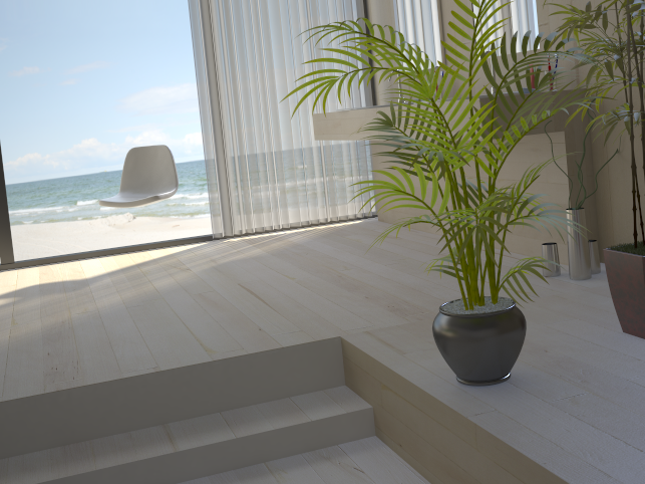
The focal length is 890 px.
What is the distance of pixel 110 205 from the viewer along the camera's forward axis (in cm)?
517

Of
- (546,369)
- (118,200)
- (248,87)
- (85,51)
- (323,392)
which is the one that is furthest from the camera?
(85,51)

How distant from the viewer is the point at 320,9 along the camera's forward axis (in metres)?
5.95

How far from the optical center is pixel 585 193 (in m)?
3.53

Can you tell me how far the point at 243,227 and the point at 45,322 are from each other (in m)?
2.17

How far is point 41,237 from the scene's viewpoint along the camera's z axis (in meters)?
15.6

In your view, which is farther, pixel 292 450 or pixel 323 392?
pixel 323 392

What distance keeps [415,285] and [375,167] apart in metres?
2.30

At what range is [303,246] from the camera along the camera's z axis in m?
5.31

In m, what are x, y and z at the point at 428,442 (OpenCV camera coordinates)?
(0.29, 0.54, 2.46)

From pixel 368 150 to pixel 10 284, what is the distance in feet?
8.05

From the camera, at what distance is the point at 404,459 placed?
267cm

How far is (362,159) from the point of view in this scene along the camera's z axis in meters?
6.14

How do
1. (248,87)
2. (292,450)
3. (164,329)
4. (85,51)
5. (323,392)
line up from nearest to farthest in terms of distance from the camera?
(292,450)
(323,392)
(164,329)
(248,87)
(85,51)

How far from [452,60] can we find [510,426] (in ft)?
3.01

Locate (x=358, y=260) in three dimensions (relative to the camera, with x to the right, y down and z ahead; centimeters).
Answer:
(19, 9, 462)

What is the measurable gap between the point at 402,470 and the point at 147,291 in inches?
83.3

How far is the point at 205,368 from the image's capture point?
2.99 metres

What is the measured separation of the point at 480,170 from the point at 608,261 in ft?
6.14

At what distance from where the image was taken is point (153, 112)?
51.7 feet

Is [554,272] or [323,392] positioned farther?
[554,272]

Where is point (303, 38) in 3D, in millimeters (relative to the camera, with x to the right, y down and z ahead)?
(-132, -1372, 5940)

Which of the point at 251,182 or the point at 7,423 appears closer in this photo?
the point at 7,423
